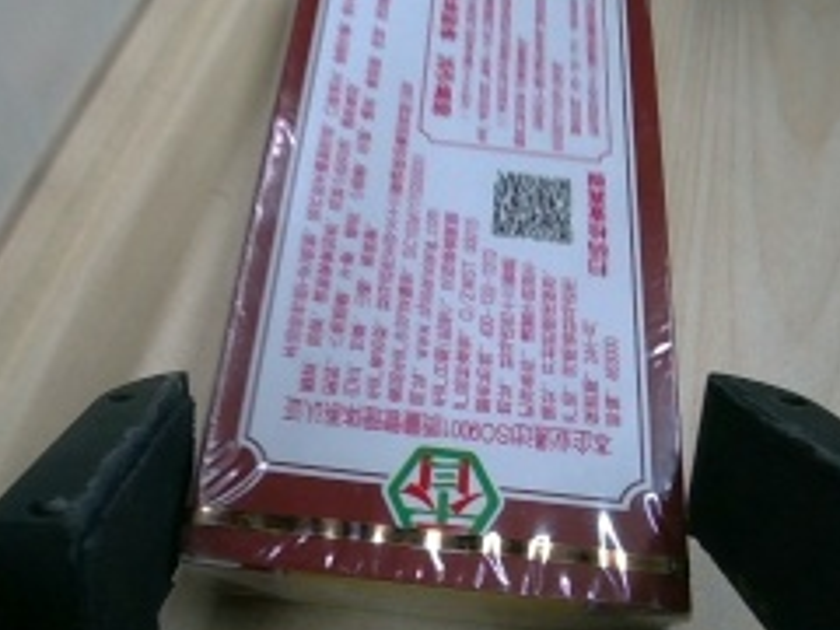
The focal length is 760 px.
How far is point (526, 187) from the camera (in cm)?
11.0
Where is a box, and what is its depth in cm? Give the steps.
Location: (449, 267)
Edge pixels: (236, 290), (670, 290)
Size in pixels = 670 − 236 = 434 px
Real size ≈ 5.9 cm
Distance = focal length × real size / size in pixels = 760 × 5.9 / 434 = 10.3 cm
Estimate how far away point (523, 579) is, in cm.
8.9
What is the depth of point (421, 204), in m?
0.108
